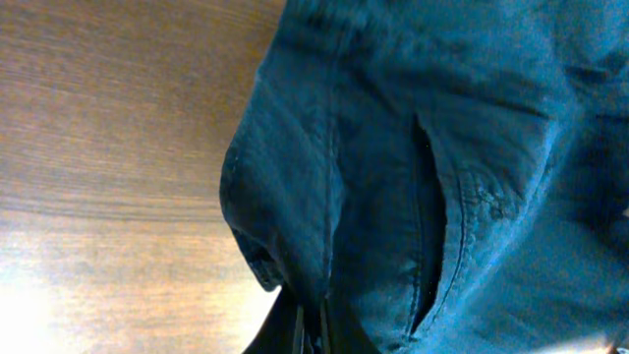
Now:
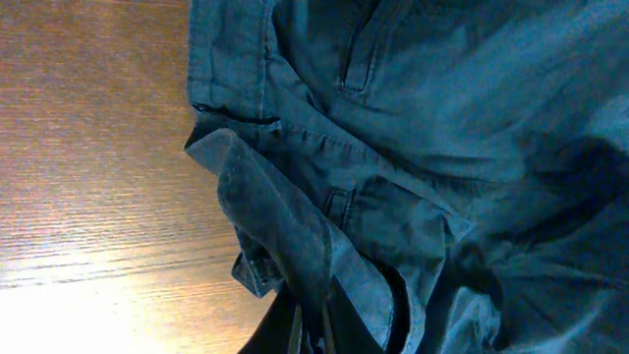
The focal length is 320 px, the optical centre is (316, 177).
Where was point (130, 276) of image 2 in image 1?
[178, 223]
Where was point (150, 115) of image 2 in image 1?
[224, 100]
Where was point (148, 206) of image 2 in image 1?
[206, 168]
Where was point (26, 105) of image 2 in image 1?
[140, 76]
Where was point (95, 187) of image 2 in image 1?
[172, 146]
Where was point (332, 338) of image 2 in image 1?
on the gripper
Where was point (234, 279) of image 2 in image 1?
hidden
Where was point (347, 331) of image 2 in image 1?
on the gripper
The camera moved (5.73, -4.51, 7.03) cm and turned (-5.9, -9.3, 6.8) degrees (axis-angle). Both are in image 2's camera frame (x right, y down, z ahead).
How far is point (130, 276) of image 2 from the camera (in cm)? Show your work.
Same point in image 1: (178, 223)
Lens distortion: small
With the camera's turn undone = (178, 223) rotated by (5.9, 9.3, -6.8) degrees = (241, 200)
Parallax in x = 241 - 130 = 111 px
Pixels from centre = 241 - 316 = -75 px
Depth = (focal length · move right - pixels from centre · move ahead) / parallax = (320 · 5.73 - (-75) · 7.03) / 111 = (1833.6 - (-527.25)) / 111 = 2360.85 / 111 = 21.3 cm
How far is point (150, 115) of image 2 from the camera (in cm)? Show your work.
Same point in image 1: (224, 100)
Lens distortion: small
With the camera's turn undone = (224, 100) rotated by (5.9, 9.3, -6.8) degrees = (266, 76)
Parallax in x = 266 - 150 = 116 px
Pixels from centre = 266 - 316 = -50 px
Depth = (focal length · move right - pixels from centre · move ahead) / parallax = (320 · 5.73 - (-50) · 7.03) / 116 = (1833.6 - (-351.5)) / 116 = 2185.1 / 116 = 18.8 cm
